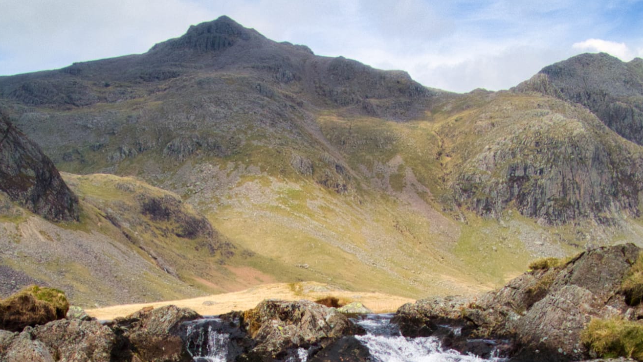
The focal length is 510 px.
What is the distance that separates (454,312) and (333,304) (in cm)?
1445

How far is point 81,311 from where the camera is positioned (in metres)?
38.6

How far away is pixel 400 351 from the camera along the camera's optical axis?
3328 centimetres

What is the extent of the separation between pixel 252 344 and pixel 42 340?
12.9 meters

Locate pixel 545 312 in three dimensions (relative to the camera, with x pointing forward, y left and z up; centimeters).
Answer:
(3184, -1369, -808)

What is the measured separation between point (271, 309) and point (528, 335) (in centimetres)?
1691

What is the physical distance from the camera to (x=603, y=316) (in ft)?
96.7

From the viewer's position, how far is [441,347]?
1340 inches

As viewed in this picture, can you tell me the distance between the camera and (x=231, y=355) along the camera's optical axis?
110 feet

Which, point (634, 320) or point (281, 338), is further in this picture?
point (281, 338)

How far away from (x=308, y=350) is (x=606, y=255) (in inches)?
793

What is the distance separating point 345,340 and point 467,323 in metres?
9.56

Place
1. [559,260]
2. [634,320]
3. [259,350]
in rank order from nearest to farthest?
[634,320]
[259,350]
[559,260]

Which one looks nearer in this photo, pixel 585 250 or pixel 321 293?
pixel 585 250

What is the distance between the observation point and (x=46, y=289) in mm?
36822

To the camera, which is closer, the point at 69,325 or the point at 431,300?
the point at 69,325

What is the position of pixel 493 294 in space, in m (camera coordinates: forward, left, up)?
(41.29, -13.65, -9.11)

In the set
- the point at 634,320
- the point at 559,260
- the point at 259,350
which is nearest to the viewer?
the point at 634,320

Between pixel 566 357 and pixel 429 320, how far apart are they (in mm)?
11597

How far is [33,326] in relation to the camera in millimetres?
32076

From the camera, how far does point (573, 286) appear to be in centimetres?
3202

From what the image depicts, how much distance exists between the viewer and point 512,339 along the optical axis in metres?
33.1

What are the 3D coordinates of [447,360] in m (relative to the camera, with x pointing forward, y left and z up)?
(31.24, -7.62, -10.95)
